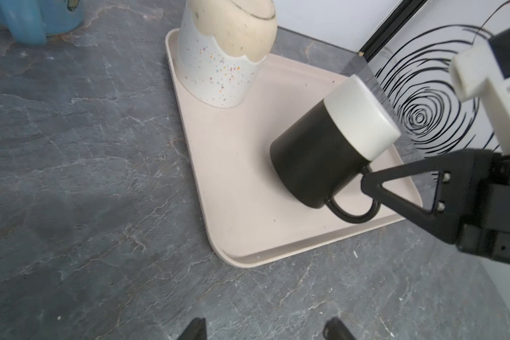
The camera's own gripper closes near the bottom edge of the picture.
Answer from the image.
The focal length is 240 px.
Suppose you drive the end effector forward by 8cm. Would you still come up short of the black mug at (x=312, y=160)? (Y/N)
Y
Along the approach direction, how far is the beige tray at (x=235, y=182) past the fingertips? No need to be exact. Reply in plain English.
The approach-axis offset between the TCP and the beige tray at (x=235, y=182) is 16cm.
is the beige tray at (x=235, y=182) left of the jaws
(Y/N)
Y
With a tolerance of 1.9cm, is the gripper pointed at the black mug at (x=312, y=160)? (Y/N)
N
